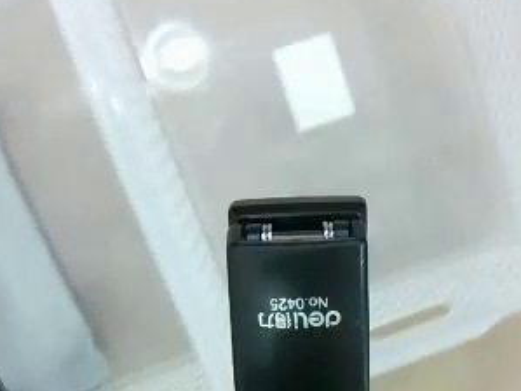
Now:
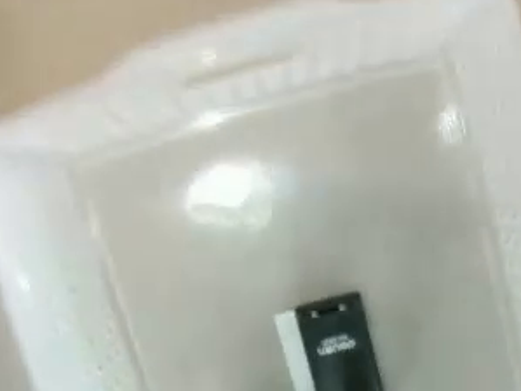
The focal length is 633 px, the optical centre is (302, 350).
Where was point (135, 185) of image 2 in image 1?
out of view
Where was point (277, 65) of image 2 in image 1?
out of view
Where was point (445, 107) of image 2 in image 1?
out of view
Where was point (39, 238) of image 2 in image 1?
out of view
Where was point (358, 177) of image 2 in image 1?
out of view
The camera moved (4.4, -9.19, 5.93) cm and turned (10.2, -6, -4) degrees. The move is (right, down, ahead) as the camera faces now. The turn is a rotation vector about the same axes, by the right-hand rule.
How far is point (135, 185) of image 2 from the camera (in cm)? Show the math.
Same point in image 1: out of view, so can't triangulate
Depth by eye ≈ 29.1 cm
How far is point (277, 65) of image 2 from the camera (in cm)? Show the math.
Same point in image 1: out of view, so can't triangulate
Depth by eye ≈ 24.9 cm
